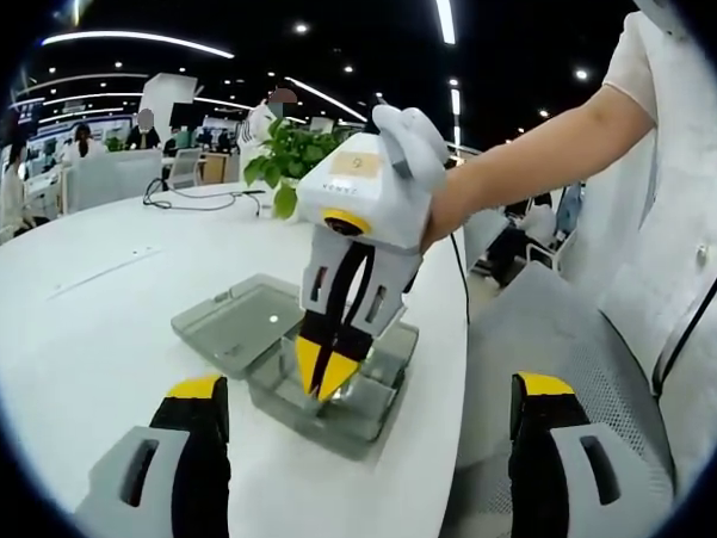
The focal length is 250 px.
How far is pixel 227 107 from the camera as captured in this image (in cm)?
396.0

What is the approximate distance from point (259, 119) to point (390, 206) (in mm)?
1481

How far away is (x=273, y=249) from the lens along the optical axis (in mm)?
504

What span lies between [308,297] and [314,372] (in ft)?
0.183

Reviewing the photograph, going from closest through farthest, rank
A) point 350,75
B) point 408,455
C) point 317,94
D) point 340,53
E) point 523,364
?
point 408,455, point 523,364, point 340,53, point 350,75, point 317,94

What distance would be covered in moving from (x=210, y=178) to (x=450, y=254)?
4685 millimetres

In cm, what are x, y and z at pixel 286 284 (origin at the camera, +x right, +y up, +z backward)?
(-9.7, -2.1, -33.1)

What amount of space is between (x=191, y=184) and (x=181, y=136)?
1067 millimetres

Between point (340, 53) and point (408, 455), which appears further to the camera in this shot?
point (340, 53)

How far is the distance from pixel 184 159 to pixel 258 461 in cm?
298.1

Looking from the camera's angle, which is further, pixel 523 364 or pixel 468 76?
pixel 468 76

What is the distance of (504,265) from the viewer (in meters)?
2.420

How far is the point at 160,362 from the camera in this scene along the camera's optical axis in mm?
188

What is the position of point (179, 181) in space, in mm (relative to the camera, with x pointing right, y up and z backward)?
(-1972, 945, -2117)

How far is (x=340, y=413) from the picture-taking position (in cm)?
20.4

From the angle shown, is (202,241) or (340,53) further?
(340,53)

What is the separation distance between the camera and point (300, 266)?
45.8 cm

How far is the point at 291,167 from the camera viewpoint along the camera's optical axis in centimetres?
61.3

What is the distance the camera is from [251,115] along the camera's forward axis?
120.3 cm

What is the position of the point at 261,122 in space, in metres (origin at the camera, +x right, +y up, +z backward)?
(-0.565, 0.844, -1.194)

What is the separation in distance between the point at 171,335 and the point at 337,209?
258 mm

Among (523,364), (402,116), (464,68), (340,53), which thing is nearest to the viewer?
(402,116)

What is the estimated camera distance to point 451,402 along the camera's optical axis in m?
0.234
